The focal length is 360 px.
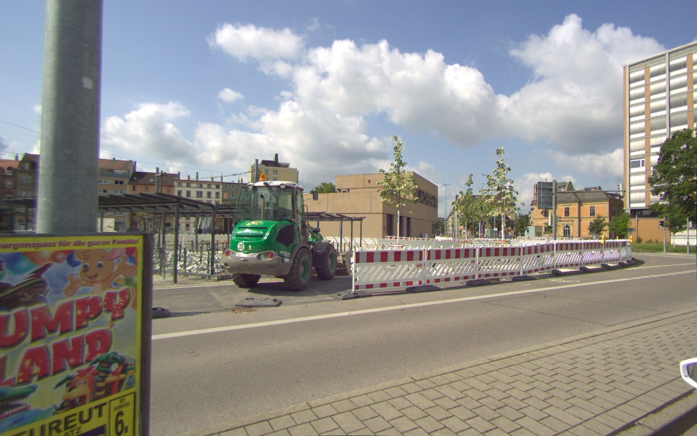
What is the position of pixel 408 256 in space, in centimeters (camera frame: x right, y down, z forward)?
(148, 89, 924)

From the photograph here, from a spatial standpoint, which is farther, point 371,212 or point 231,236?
point 371,212

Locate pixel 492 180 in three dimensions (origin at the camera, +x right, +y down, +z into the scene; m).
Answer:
(7.84, -2.16, 19.79)

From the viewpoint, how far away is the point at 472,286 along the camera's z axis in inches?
383

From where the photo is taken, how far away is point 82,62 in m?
1.37

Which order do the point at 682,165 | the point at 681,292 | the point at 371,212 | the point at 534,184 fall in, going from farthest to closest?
the point at 682,165 > the point at 534,184 > the point at 371,212 > the point at 681,292

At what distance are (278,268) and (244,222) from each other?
1343mm

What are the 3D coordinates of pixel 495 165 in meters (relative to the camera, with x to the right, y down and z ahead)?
(7.92, -2.90, 19.57)

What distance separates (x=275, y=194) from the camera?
9065 millimetres

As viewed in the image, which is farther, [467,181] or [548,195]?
[548,195]

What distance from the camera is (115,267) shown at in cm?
610

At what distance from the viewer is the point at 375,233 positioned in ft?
95.3

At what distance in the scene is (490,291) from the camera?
28.5 feet

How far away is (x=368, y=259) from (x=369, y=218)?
2033cm

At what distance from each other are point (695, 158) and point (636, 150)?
115 ft

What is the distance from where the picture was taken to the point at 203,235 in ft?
81.2

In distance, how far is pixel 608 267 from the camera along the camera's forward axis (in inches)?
585

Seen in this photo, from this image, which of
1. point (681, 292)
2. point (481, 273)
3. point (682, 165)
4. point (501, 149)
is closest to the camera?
point (681, 292)

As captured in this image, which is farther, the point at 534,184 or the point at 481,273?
the point at 534,184

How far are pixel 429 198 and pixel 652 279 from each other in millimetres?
34624

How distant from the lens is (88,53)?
56.9 inches

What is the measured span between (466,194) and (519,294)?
17791 millimetres

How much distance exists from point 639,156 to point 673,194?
28161mm
